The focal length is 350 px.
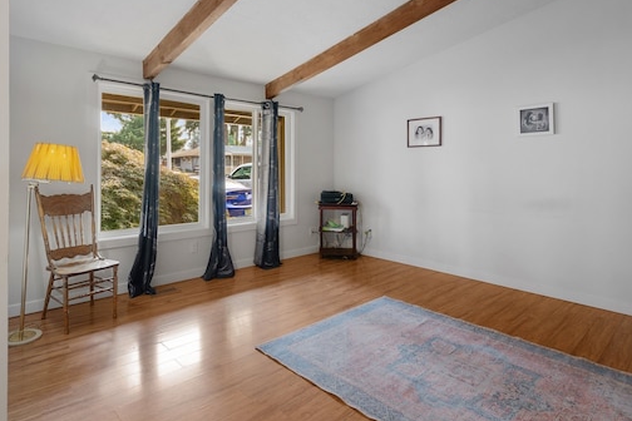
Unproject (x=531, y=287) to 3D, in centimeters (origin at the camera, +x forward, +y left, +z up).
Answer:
(388, -219, -78)

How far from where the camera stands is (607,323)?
315 cm

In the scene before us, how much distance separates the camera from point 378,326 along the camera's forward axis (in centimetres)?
290

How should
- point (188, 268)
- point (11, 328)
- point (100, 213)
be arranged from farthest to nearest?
point (188, 268) → point (100, 213) → point (11, 328)

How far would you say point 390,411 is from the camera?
189cm

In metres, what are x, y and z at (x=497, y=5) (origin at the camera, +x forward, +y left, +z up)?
(3.44, -1.73, 1.98)

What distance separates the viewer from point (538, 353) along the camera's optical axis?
2566 mm

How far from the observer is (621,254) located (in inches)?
133

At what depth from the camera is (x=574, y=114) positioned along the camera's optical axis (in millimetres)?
3523

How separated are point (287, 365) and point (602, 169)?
329 centimetres

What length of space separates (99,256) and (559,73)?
471 centimetres

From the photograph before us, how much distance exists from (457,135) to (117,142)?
151 inches

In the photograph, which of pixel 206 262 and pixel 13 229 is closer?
pixel 13 229

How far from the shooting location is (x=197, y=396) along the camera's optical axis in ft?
6.29

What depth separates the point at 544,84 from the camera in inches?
144

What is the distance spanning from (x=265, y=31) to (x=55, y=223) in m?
2.57

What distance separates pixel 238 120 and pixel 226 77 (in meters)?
0.62

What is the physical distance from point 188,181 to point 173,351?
6.90 ft

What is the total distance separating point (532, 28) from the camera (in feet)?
12.1

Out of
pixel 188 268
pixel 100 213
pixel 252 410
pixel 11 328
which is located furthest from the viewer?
pixel 188 268

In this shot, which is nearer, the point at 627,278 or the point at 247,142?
the point at 627,278

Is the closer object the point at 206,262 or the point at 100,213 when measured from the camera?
the point at 100,213

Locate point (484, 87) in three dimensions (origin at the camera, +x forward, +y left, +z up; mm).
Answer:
(4046, -1870, 1398)
